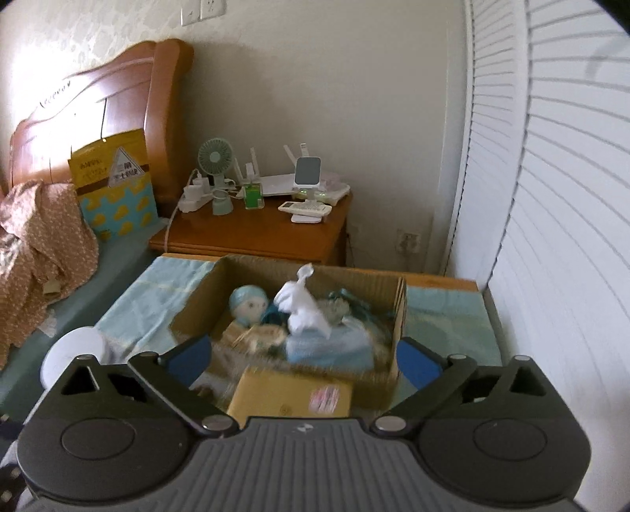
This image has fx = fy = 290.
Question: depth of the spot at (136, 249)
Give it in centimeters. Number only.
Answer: 70.4

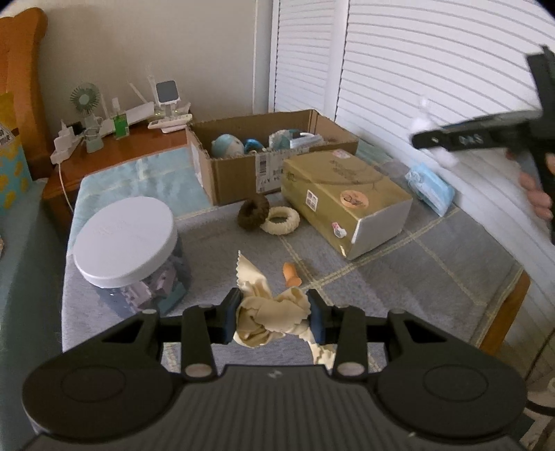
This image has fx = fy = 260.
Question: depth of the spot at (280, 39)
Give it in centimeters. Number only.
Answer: 75.2

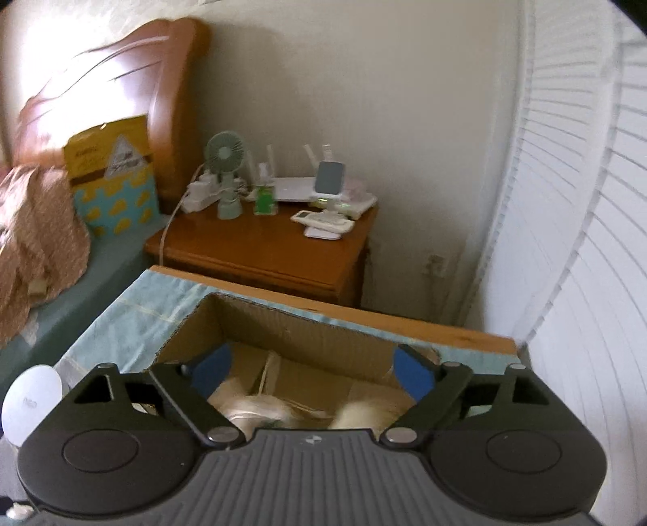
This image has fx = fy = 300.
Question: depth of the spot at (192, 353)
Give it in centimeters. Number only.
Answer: 26.8

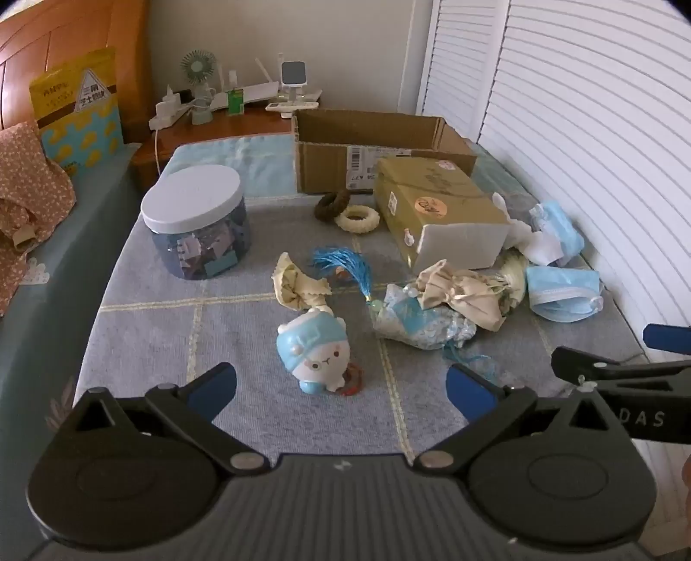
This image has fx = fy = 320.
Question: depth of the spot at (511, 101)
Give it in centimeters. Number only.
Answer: 45.1

